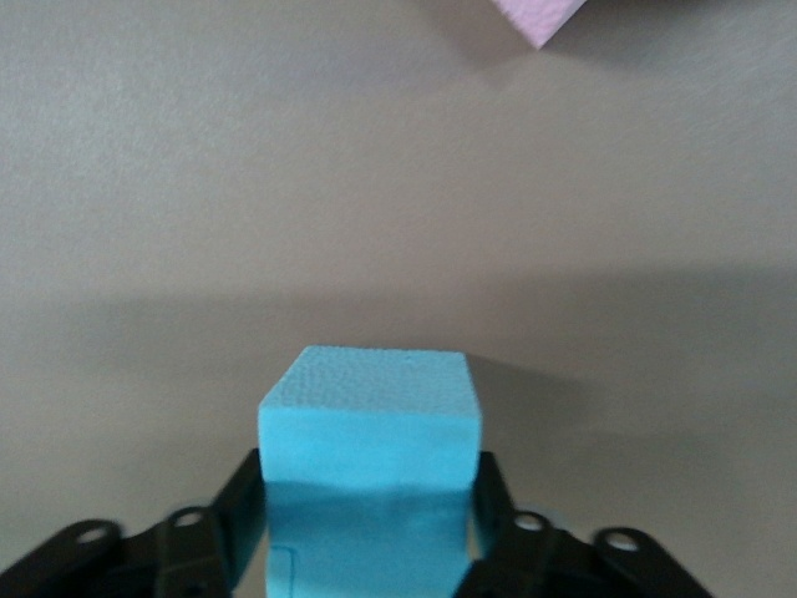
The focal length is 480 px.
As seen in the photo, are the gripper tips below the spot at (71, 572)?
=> no
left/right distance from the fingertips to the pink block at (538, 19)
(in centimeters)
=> 5.0 centimeters to the right
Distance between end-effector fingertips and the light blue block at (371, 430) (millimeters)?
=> 51 millimeters
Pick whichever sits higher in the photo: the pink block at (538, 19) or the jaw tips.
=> the pink block at (538, 19)
